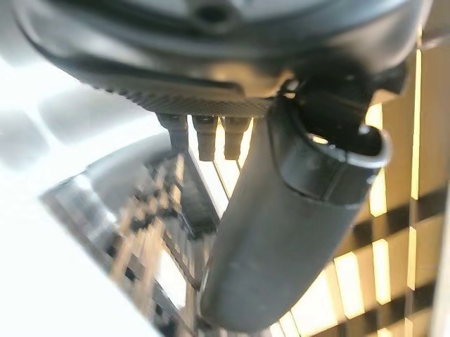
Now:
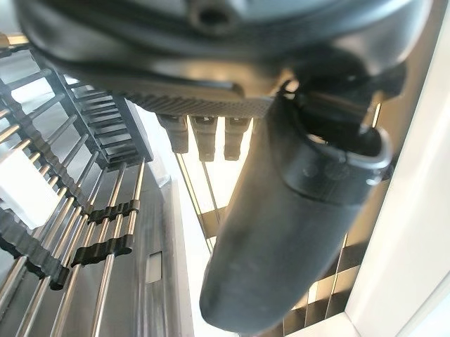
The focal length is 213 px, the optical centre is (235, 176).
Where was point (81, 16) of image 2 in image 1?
on the gripper
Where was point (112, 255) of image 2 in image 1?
hidden
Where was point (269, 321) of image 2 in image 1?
on the gripper
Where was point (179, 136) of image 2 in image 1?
on the gripper
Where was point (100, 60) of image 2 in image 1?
on the gripper
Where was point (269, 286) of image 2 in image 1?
on the gripper
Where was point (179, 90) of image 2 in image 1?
on the gripper
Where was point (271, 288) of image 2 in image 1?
on the gripper
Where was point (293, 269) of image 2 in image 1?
on the gripper
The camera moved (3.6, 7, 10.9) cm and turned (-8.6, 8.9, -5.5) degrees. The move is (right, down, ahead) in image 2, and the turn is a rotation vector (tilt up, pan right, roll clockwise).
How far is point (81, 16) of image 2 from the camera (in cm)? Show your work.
In image 1: it moves with the camera, so can't triangulate
Estimated depth ≈ 4.3 cm
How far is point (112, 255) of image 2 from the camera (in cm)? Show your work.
In image 1: hidden, so can't triangulate
Estimated depth ≈ 24.0 cm
